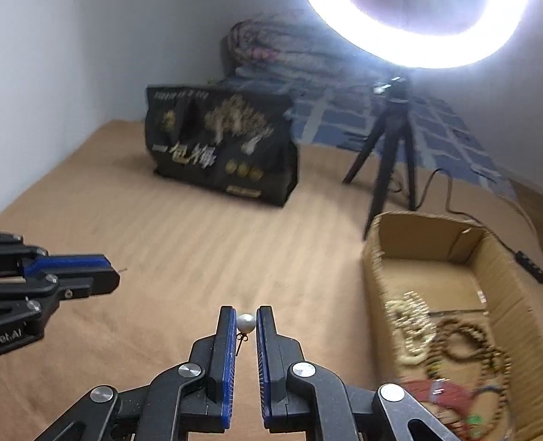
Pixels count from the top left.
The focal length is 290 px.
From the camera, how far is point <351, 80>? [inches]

38.4 in from the camera.

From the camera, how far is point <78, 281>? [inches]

5.2 in from the camera.

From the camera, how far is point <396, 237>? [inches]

11.9 in from the camera.

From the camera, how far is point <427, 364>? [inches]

8.4 in from the camera.

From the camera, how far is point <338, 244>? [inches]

13.4 in from the camera.

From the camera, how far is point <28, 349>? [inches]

7.7 in from the camera.

